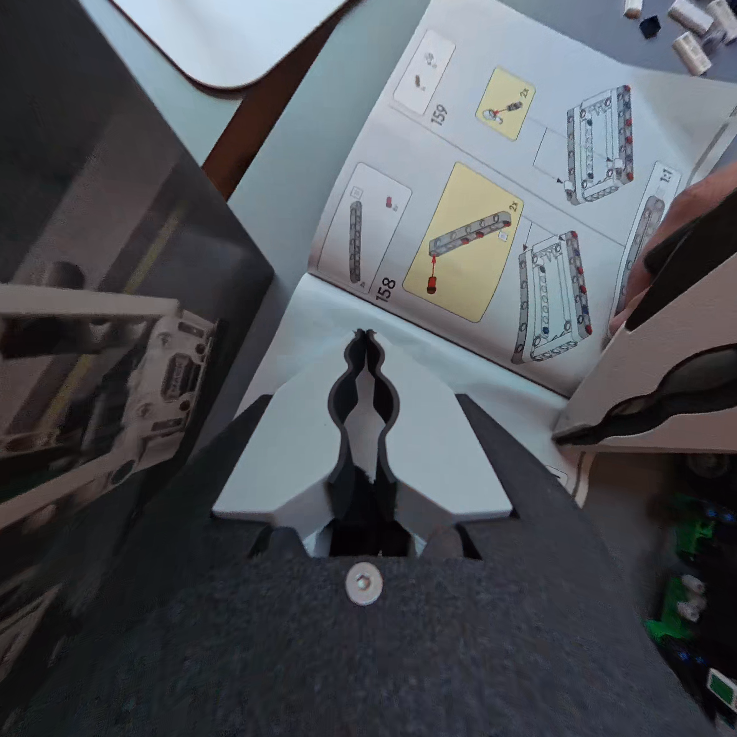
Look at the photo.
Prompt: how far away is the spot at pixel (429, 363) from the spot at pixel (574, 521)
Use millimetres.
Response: 92 mm

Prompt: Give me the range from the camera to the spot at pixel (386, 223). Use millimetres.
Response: 144 mm

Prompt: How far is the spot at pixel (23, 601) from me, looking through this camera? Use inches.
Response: 3.4 in

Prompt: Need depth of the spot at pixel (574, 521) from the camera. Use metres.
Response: 0.063 m

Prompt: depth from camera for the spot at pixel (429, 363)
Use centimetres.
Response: 14.8 cm

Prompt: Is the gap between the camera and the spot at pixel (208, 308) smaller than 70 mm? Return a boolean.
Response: False

